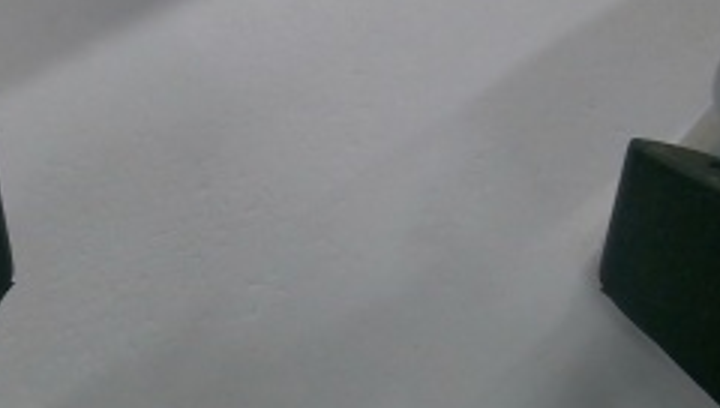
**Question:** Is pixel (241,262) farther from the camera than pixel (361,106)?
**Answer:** no

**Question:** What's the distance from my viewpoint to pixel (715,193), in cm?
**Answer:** 8.5 cm

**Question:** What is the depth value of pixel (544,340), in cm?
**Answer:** 14.0 cm

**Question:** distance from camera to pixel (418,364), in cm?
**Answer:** 13.4 cm

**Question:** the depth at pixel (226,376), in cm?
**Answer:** 12.8 cm

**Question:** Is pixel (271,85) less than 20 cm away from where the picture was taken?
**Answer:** yes

